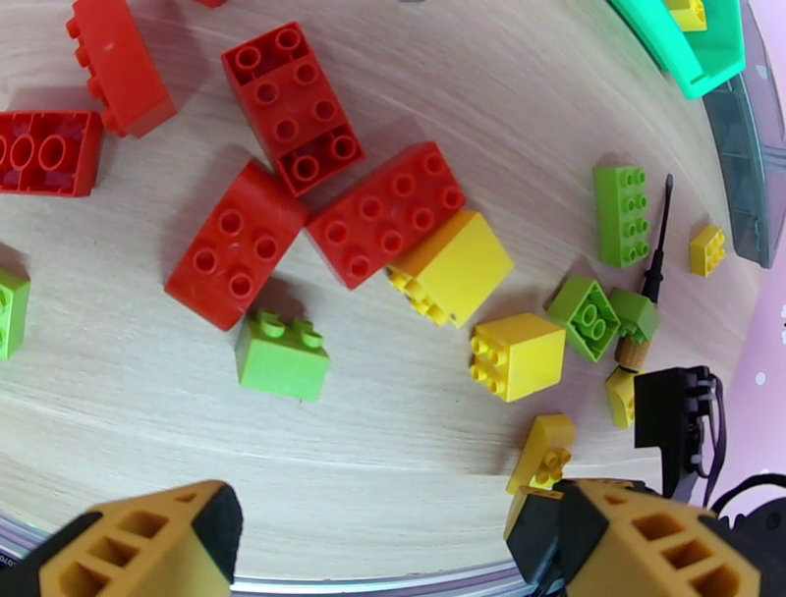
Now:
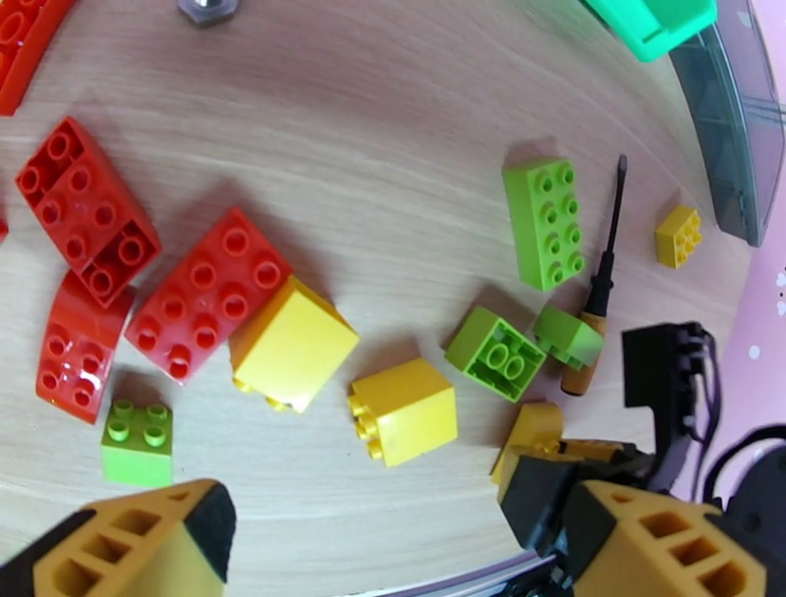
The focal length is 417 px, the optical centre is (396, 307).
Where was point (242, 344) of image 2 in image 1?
[423, 253]
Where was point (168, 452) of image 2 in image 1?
[324, 356]
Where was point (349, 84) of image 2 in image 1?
[501, 76]
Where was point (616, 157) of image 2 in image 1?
[665, 175]
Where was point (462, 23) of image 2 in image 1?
[571, 50]
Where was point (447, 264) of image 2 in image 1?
[554, 234]
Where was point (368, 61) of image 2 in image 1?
[514, 63]
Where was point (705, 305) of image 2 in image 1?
[722, 324]
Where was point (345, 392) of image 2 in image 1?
[468, 334]
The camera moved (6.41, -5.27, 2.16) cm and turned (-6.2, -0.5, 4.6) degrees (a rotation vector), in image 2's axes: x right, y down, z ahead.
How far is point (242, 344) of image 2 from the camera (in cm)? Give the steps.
Match in image 1: (423, 253)
Lens distortion: too large to triangulate
Estimated depth: about 14.3 cm
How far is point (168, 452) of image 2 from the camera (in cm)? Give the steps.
Match in image 1: (324, 356)
Lens distortion: too large to triangulate
Estimated depth: about 13.4 cm
